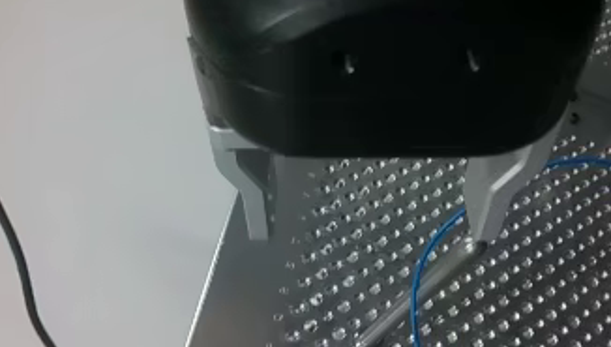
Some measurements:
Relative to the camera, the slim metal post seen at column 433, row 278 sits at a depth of 28.1 centimeters.
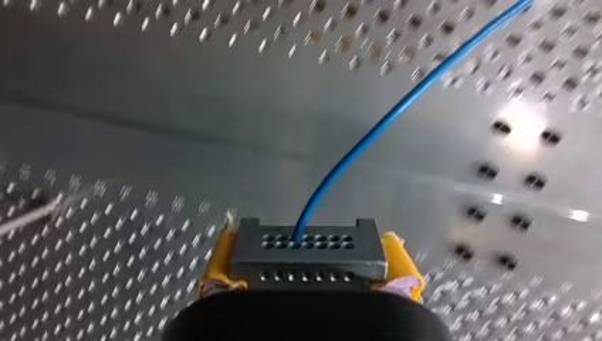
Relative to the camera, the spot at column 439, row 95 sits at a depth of 27.3 centimeters.
